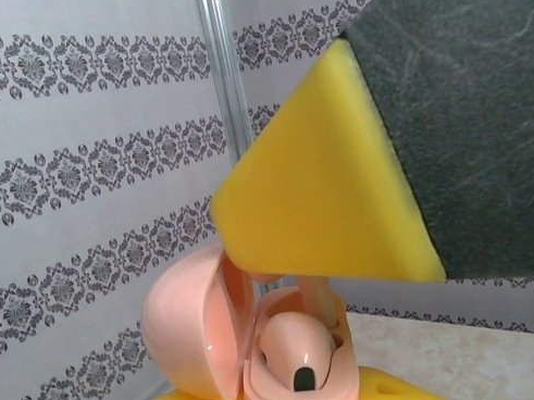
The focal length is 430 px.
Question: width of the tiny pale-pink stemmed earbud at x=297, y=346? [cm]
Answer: 1.3 cm.

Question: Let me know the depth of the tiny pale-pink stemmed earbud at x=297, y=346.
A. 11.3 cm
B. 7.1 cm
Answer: B

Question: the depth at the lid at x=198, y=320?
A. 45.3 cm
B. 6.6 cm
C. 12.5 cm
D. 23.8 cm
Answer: B

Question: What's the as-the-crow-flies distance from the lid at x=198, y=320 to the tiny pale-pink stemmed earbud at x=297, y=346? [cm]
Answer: 1.7 cm.

